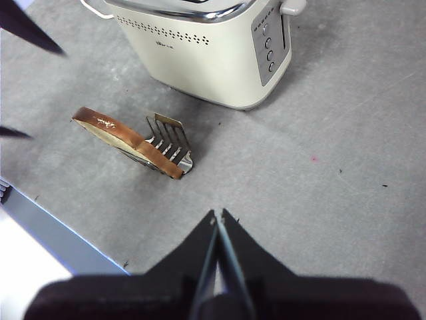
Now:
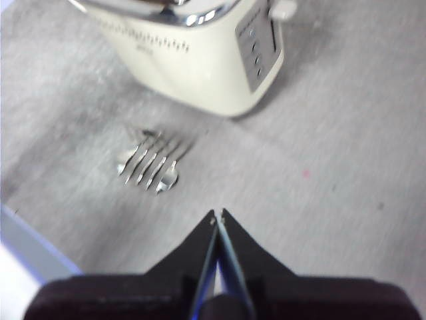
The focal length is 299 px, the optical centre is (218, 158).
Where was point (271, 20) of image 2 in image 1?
[282, 17]
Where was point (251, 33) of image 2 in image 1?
[265, 29]
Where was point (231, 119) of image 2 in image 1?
[242, 111]
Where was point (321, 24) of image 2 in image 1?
[325, 26]
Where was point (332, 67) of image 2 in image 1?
[336, 64]
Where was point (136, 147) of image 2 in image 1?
[152, 138]
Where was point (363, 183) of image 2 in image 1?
[368, 166]
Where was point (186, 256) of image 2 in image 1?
on the gripper
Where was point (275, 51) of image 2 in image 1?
[284, 48]
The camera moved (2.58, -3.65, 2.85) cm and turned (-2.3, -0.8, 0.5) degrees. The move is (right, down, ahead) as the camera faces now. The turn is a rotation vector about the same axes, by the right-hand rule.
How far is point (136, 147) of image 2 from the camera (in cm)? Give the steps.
In image 1: (152, 138)
Lens distortion: small
With the camera's turn undone = (152, 138) rotated by (2.3, 0.8, -0.5) degrees = (156, 127)
Disparity in x = 156 − 136 = 20 px
Pixels from centre = 156 − 218 = -62 px
Depth = (focal length × move right − pixels from centre × move ahead) / disparity = (299 × 2.58 − (-62) × 2.85) / 20 = (771.42 − (-176.7)) / 20 = 948.12 / 20 = 47.4 cm
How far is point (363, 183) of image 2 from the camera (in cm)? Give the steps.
In image 1: (368, 166)
Lens distortion: small
With the camera's turn undone = (368, 166) rotated by (2.3, 0.8, -0.5) degrees = (373, 153)
Disparity in y = 153 − 183 = -30 px
Pixels from centre = 153 − 158 = -5 px
Depth = (focal length × move down − pixels from centre × move ahead) / disparity = (299 × (-3.65) − (-5) × 2.85) / (-30) = (-1091.35 − (-14.25)) / (-30) = -1077.1 / (-30) = 35.9 cm
